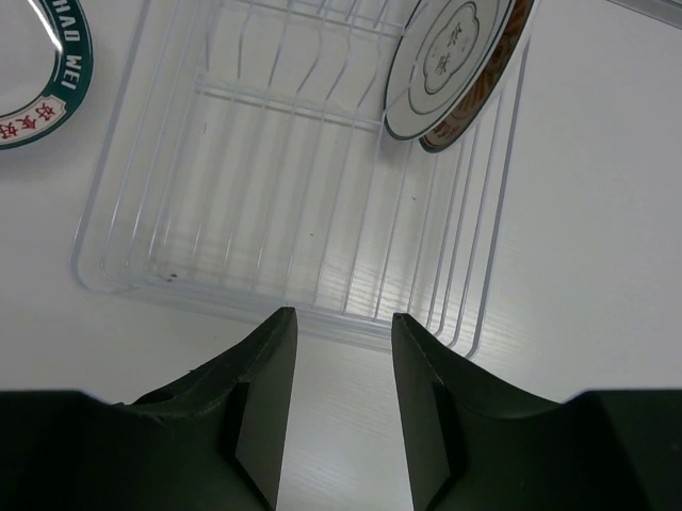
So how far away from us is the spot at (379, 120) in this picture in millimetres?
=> 440
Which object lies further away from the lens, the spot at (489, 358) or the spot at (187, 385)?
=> spot at (489, 358)
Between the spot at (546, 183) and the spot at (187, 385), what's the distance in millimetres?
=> 450
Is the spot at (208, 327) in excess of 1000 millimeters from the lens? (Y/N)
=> N
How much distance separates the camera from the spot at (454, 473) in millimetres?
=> 62
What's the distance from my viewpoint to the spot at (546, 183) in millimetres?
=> 446
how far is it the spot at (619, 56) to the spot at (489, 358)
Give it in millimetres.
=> 368
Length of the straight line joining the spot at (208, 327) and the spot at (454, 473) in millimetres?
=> 379
